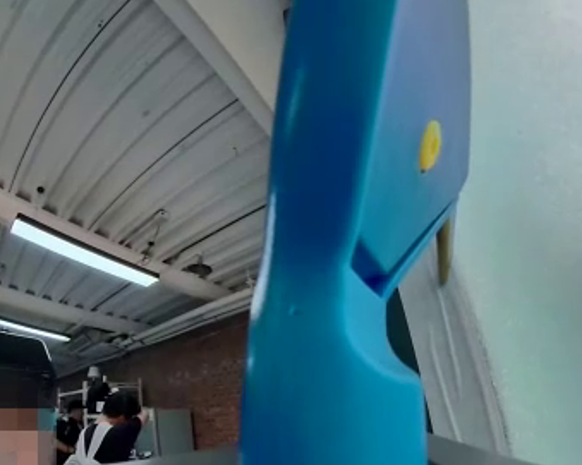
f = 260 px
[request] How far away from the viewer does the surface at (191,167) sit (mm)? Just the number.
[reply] 1697
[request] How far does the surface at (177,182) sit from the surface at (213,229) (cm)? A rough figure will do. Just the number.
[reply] 57
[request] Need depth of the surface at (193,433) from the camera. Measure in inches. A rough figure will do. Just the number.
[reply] 97
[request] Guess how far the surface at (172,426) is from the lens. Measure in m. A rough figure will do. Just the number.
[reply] 2.34
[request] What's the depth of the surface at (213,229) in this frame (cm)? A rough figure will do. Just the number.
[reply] 225
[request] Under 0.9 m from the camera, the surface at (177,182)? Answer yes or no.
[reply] No.
